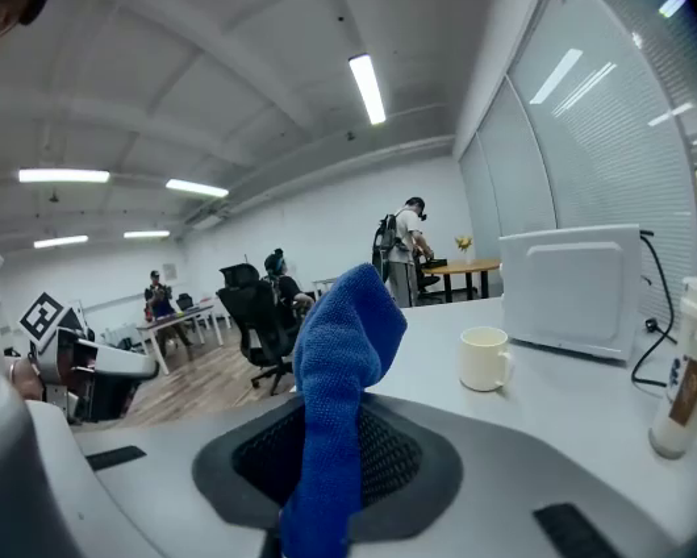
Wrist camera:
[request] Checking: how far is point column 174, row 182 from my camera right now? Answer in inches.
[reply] Approximately 91.2in
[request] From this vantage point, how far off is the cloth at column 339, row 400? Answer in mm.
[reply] Approximately 82mm
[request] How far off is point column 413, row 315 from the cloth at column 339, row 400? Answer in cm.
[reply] Approximately 74.4cm
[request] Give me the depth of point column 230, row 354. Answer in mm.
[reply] Approximately 2603mm
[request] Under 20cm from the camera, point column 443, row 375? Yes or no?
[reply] No
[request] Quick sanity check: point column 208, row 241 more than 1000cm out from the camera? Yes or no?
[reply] No
